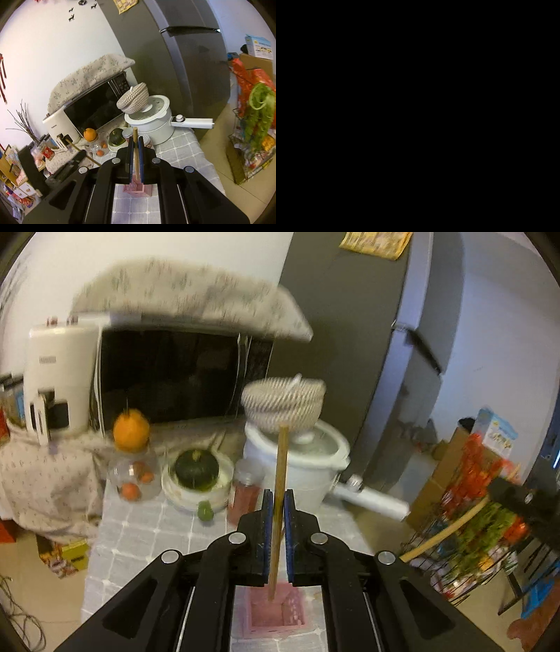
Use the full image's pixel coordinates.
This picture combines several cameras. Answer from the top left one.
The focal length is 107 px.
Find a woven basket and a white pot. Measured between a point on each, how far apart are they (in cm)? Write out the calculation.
Woven basket: at (133, 102), depth ≈ 46.1 cm
White pot: at (151, 120), depth ≈ 43.1 cm
Offset in the image plane ≈ 11.0 cm
Depth offset = 46.1 - 43.1 = 3.0 cm
Distance = √(offset in the image plane² + depth offset²) = √(11.0² + 3.0²) = 11.4 cm
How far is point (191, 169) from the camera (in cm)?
6.5
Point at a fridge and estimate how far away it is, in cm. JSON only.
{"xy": [181, 52], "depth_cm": 39.9}
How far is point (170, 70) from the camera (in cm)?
53.5
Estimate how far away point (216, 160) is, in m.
0.54
